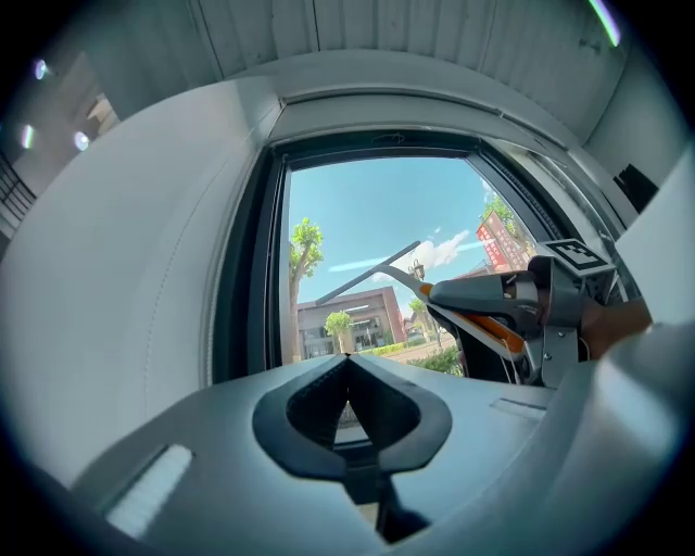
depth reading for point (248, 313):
0.209 m.
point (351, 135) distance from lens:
0.428 m.
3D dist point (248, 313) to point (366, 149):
0.551 m.
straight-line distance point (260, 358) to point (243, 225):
0.225 m.
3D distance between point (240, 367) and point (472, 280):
0.276 m.
